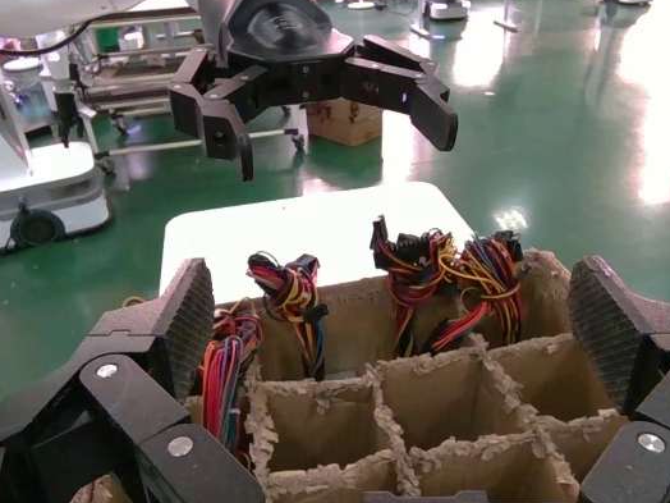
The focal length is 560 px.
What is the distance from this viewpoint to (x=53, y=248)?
2.511m

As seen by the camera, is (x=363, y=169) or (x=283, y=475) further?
(x=363, y=169)

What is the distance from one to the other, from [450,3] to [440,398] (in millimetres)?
5710

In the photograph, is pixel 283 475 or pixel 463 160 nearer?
pixel 283 475

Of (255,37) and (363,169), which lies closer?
(255,37)

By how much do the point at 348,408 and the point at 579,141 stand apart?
312.9cm

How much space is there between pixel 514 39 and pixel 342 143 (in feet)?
8.365

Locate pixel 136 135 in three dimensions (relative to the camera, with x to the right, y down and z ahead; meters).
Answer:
(-1.235, -0.725, 3.489)

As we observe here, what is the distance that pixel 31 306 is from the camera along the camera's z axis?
2183mm

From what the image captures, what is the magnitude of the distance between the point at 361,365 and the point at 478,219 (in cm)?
211.9

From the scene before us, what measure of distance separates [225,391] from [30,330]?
6.549ft

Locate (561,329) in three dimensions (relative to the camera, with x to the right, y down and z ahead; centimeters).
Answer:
(19.4, 6.6, 47.0)

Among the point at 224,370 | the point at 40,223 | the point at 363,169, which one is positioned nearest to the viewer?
the point at 224,370

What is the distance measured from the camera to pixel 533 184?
108.57 inches

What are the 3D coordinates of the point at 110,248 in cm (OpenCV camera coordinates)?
(-98.9, -1.2, 248.6)

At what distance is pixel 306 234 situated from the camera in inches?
41.03

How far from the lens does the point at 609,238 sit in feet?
7.663

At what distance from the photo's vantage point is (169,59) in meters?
3.299

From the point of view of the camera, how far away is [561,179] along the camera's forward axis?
2776 millimetres

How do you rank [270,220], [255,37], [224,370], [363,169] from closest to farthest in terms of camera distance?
1. [255,37]
2. [224,370]
3. [270,220]
4. [363,169]

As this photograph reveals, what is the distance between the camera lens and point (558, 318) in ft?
1.555

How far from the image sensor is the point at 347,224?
1061 millimetres

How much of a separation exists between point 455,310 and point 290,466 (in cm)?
18.9
